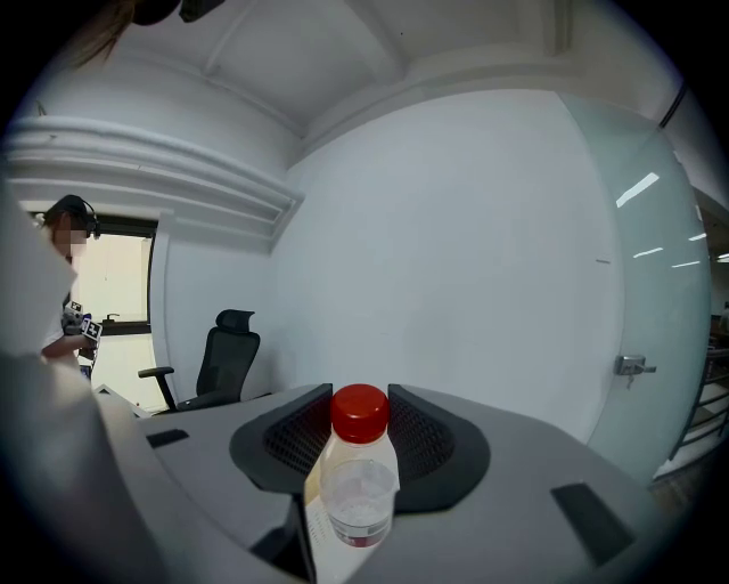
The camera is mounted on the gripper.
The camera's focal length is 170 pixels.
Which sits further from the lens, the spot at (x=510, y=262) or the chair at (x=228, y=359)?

The chair at (x=228, y=359).

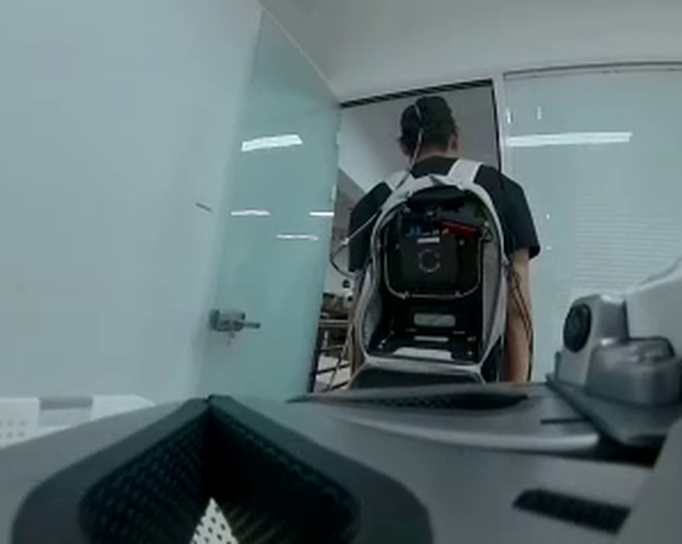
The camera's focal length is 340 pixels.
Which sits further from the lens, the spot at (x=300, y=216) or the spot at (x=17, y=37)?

The spot at (x=300, y=216).

